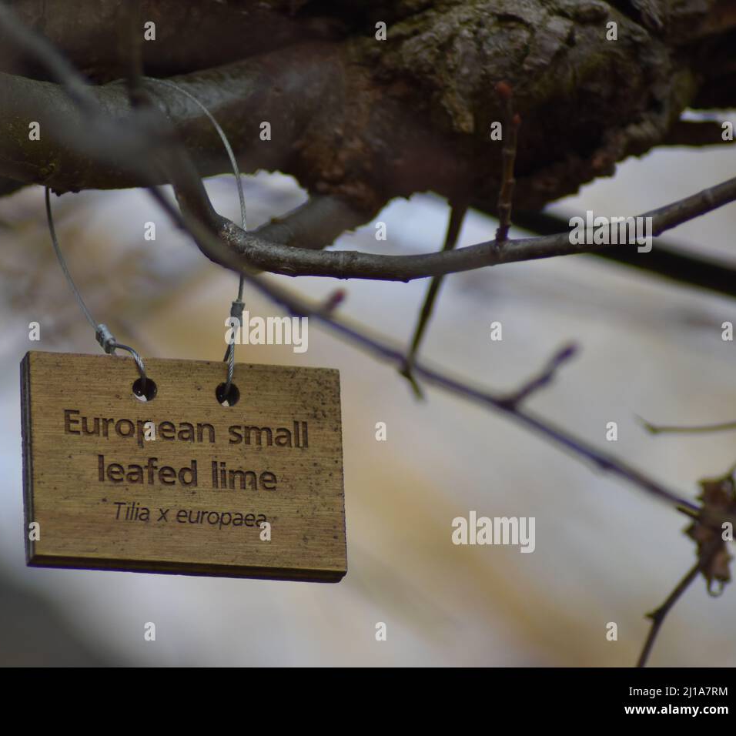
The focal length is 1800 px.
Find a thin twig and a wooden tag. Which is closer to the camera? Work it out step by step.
Thin twig: pixel (433, 292), depth ≈ 65.4 cm
Wooden tag: pixel (182, 469), depth ≈ 54.3 cm
Compare the depths: 54.3 < 65.4
Closer: wooden tag
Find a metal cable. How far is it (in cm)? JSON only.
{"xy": [235, 167], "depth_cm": 55.1}
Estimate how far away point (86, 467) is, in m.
0.534
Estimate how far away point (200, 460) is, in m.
0.546
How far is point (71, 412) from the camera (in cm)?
53.8
